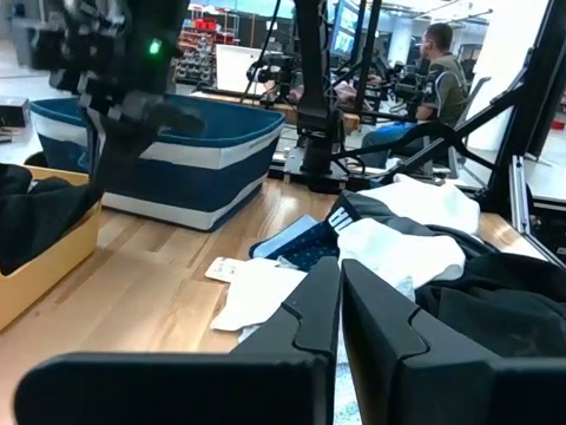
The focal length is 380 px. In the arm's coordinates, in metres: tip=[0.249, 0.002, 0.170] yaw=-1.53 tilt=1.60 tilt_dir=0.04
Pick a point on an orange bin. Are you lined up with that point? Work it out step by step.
Orange bin: at (32, 283)
Where the gripper would land if lowered vertically: below the picture
Gap right in the picture ≈ -0.238 m
Gap up in the picture ≈ 0.201 m
Picture right, in the arm's axes = (cos(yaw), sin(yaw)) = (cos(-1.53), sin(-1.53)) = (0.041, -0.999)
Picture up, in the arm's axes = (-sin(yaw), cos(yaw)) = (0.999, 0.041)
Move = gap right × picture right + gap up × picture up = -0.238 × (0.041, -0.999) + 0.201 × (0.999, 0.041) = (0.191, 0.246) m
New position = tip + move = (0.249, 0.002) + (0.191, 0.246) = (0.440, 0.248) m
Distance to move = √(0.191² + 0.246²) = 0.311 m
Lined up (within 0.02 m)? 0.311 ≥ 0.02, so no
